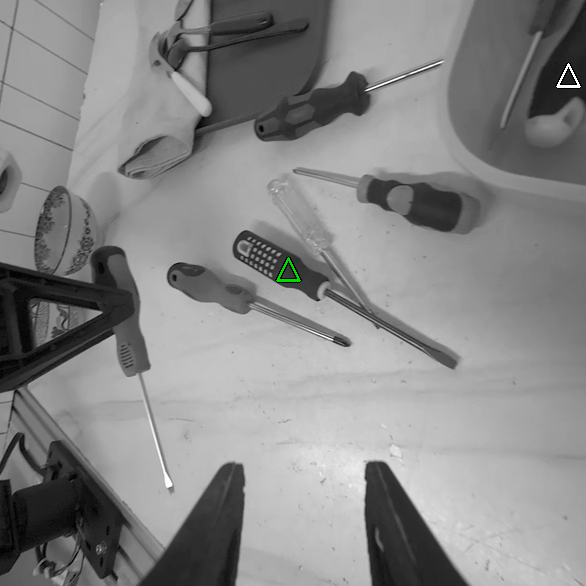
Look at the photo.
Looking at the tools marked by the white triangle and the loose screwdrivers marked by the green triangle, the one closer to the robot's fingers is the loose screwdrivers.
